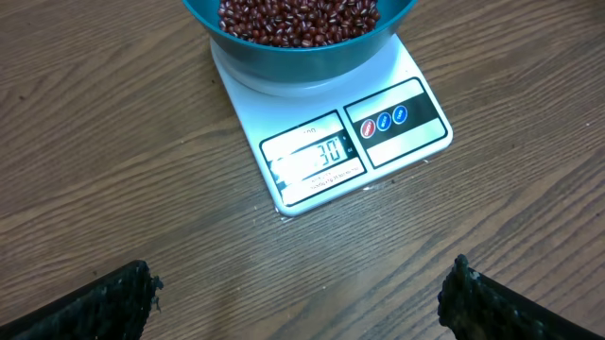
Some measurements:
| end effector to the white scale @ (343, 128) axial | 160 millimetres. |
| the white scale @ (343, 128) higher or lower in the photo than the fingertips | Higher. |
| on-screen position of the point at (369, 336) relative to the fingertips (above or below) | Below. |
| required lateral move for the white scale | Right. |
